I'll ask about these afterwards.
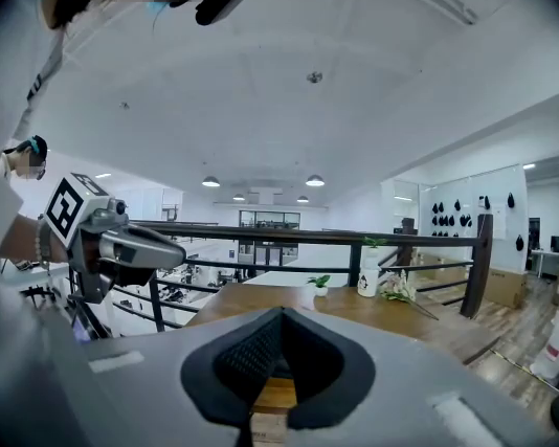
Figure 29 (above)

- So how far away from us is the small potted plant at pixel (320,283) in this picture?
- Around 0.65 m
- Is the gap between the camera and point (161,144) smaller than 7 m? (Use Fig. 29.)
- Yes
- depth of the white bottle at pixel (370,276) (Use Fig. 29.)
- Around 0.63 m
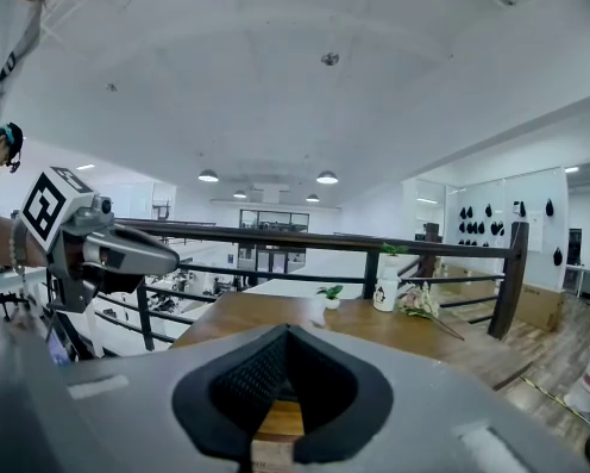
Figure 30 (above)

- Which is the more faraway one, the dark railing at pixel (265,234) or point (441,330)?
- The dark railing at pixel (265,234)
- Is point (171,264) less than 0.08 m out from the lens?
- No
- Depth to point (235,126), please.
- Around 3.23 m
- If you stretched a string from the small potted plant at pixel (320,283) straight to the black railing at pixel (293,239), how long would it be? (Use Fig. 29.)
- Around 0.32 m
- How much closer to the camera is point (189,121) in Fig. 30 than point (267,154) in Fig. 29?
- 1.09 m
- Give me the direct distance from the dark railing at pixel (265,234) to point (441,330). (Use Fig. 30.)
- Around 0.85 m
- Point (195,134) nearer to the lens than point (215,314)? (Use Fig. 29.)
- No
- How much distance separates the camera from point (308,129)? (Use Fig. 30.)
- Around 3.35 m
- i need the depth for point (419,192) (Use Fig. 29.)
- Around 3.22 m
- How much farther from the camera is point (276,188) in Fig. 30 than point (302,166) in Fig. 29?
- 1.20 m
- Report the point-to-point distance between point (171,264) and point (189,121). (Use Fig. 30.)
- Around 4.19 m
